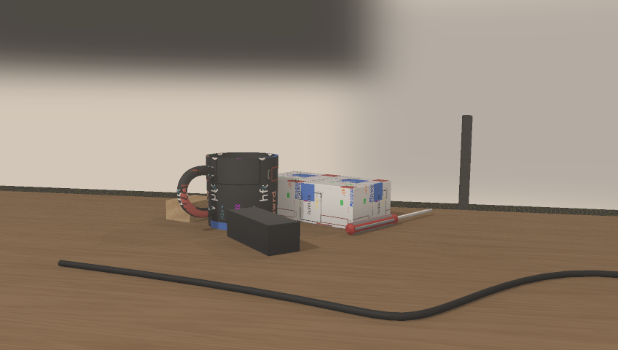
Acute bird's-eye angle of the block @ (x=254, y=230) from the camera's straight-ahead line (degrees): 33
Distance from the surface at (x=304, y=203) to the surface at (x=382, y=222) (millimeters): 87
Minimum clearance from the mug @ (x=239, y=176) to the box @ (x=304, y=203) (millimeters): 7
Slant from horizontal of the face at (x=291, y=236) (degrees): 90
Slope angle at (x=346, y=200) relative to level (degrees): 90
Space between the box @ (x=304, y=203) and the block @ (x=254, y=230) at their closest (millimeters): 69
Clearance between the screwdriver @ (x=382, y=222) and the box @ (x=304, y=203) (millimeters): 4
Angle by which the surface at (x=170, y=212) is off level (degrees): 90
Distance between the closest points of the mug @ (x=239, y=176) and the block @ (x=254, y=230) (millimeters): 11
